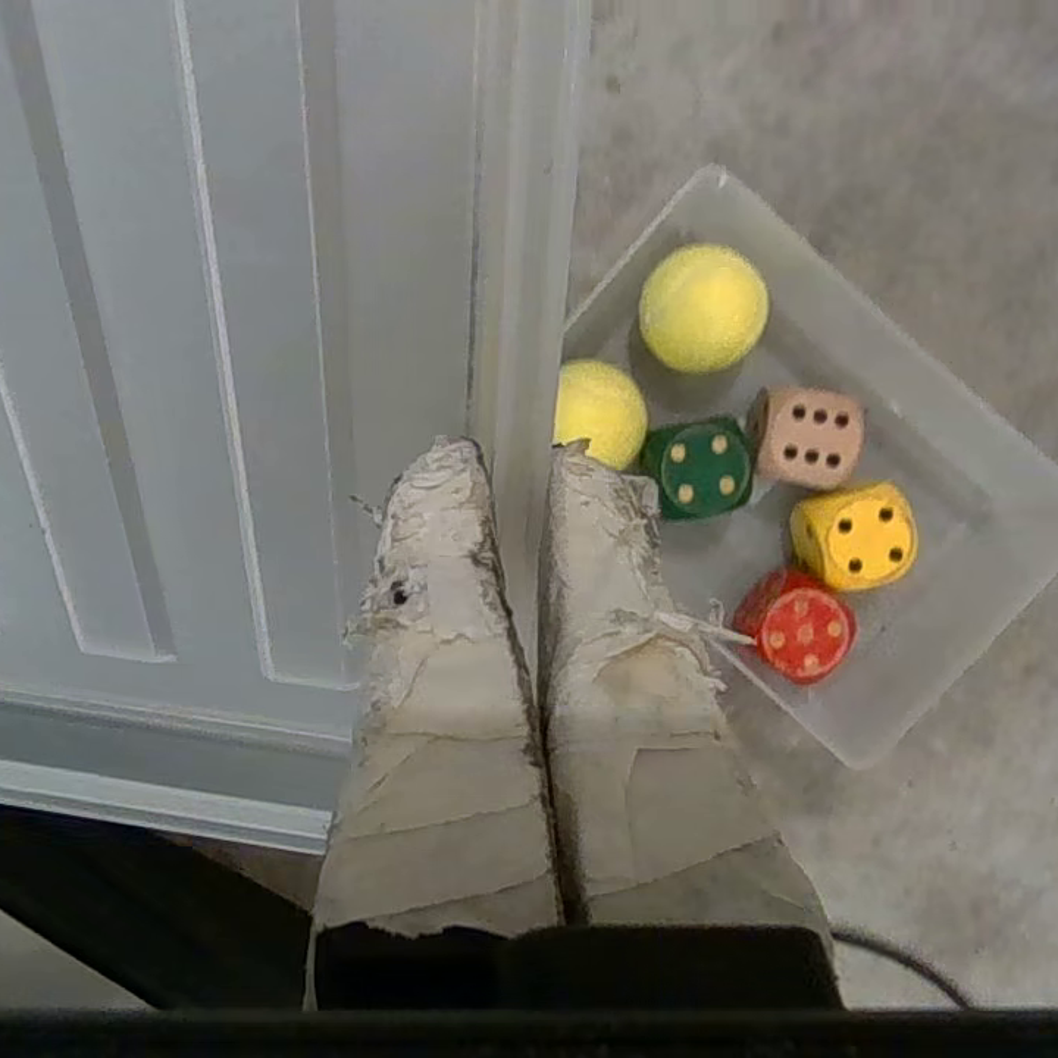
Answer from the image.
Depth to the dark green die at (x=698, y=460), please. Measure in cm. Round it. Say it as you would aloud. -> Forty-eight centimetres.
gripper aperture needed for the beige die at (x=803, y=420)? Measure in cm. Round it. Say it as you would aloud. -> Six centimetres.
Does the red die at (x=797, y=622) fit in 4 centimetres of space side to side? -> No.
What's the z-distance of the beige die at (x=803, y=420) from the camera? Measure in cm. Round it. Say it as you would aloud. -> Forty-eight centimetres.
